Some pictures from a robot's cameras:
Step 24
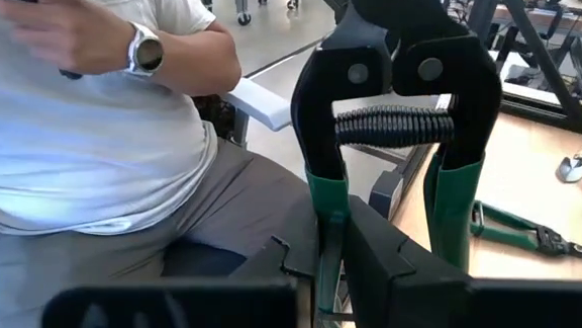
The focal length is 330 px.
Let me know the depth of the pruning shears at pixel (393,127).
3.5 in.

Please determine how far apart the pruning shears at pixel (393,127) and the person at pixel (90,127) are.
22.0 in.

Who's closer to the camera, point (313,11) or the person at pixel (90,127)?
The person at pixel (90,127).

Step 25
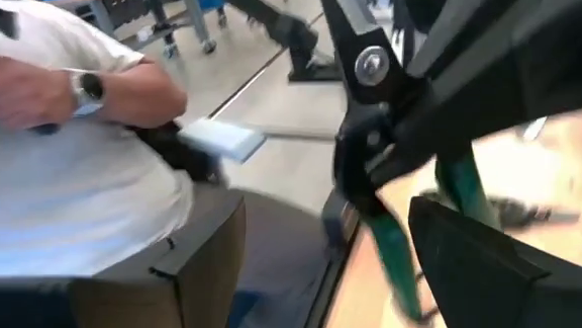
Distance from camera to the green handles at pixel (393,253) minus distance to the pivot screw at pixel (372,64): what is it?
1.2 in.

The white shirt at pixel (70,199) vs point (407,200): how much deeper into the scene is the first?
4.6 in.

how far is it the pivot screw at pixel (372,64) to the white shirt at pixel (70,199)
24.0 in.

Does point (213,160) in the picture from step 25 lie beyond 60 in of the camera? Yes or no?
No.

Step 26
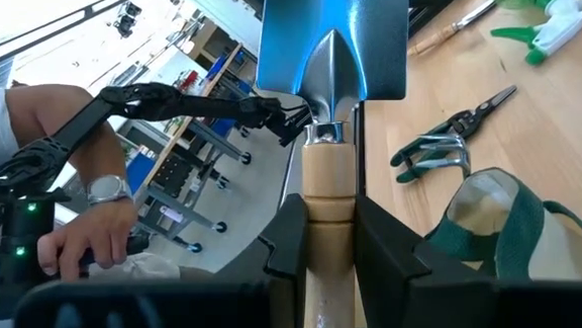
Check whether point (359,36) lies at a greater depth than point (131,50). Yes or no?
No.

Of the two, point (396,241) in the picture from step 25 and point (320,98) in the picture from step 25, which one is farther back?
Point (320,98) in the picture from step 25.

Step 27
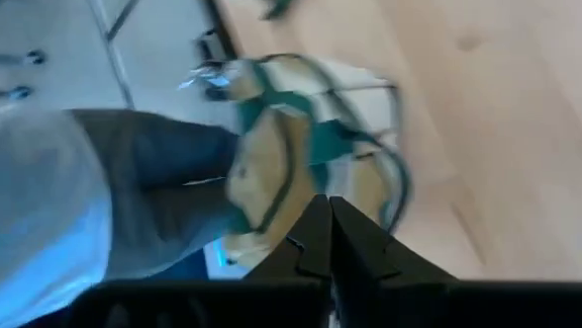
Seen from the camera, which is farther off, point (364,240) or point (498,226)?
Point (498,226).

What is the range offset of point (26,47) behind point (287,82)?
108.7 in.

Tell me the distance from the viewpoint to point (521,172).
10.5 in.

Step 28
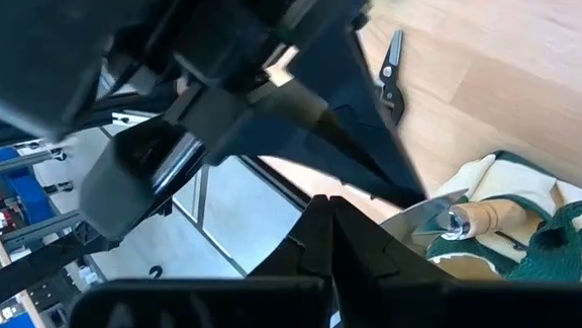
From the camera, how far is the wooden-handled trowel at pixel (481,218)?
6.4 in.

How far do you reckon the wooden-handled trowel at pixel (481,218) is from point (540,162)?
5.3 in.

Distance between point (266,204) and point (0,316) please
105.3 in.

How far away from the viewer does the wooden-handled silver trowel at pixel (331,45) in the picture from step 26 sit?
3.9 in.

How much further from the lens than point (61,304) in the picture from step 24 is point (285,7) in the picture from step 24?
190.4 in.

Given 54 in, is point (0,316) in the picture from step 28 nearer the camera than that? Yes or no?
No.

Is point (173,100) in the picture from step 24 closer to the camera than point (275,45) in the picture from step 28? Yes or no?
No.

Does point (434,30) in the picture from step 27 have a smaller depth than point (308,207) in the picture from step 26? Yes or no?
No.

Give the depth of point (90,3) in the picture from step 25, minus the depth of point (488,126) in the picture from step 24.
111.7 in.

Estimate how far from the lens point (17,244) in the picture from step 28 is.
127.5 in.

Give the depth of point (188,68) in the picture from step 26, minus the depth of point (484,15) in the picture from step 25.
203.8 in.

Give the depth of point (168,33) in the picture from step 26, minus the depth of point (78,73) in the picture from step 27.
103.7 in.

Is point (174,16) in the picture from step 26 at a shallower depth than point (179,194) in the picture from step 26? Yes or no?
No.

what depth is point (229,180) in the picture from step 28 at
79.5 in.

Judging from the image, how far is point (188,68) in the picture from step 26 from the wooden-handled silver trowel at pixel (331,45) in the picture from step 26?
221.8 in.

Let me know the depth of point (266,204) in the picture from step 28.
73.1 in.

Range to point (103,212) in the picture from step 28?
4.9 in.

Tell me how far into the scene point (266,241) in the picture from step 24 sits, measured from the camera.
27.4 in.

